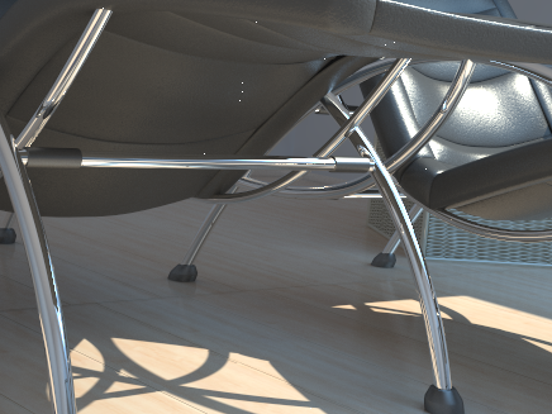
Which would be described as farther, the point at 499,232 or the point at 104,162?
the point at 499,232

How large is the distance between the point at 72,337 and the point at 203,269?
35.0 inches

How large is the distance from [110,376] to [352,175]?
12.1 ft

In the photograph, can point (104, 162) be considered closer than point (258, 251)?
Yes

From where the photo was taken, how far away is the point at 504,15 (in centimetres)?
301

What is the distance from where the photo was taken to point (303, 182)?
19.0ft

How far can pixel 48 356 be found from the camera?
157 cm

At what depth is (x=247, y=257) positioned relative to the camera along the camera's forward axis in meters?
3.45

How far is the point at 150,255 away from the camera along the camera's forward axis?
3.35 meters

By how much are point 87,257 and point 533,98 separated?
1316 mm

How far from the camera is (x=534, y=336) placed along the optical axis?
2.72 m

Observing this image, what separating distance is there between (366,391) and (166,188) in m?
0.58

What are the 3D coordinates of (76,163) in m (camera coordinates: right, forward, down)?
(-0.30, 1.75, -0.07)

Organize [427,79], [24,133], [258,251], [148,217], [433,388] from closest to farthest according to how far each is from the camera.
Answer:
[24,133]
[433,388]
[427,79]
[258,251]
[148,217]

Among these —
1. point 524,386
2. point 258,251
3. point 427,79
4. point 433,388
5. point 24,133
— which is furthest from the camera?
point 258,251

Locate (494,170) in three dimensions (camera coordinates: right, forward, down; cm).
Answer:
(44, 225, -7)

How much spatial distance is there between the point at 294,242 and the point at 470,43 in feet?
7.99

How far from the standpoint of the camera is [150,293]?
9.29ft

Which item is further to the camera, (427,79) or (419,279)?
(427,79)

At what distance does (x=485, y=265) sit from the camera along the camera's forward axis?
12.2 feet

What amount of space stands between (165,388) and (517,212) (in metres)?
0.91

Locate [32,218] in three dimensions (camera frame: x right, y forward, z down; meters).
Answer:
(-0.34, 1.63, 0.01)

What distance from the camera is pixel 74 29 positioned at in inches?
67.6
